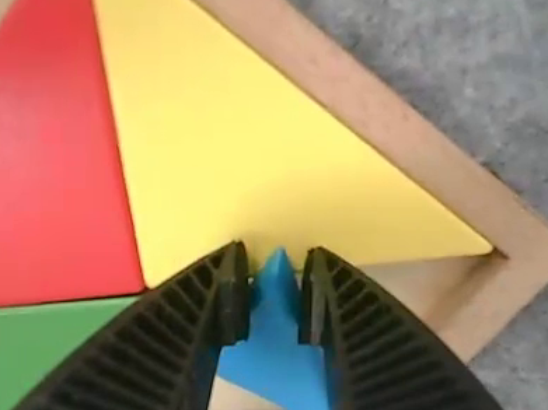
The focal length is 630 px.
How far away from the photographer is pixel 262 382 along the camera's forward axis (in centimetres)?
13.9

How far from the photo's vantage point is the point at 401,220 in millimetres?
129

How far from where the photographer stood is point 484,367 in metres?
0.14

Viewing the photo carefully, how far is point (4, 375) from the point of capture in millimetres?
143

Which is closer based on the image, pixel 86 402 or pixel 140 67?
pixel 86 402

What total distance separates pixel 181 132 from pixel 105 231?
26 mm

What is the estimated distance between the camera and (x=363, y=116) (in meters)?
0.12

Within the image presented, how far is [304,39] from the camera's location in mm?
116

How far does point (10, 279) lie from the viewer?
134mm

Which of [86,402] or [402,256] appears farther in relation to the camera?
[402,256]

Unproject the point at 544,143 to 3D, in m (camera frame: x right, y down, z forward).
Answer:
(0.055, -0.013, 0.127)

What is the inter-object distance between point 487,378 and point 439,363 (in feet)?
0.18

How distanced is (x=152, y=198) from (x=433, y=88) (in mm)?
60

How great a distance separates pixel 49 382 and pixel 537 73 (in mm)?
102

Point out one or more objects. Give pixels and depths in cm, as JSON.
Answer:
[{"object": "light-blue triangle", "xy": [275, 321], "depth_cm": 13.1}]

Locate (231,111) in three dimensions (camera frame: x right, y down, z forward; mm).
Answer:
(-8, -18, 121)

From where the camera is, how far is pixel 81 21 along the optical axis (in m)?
0.12
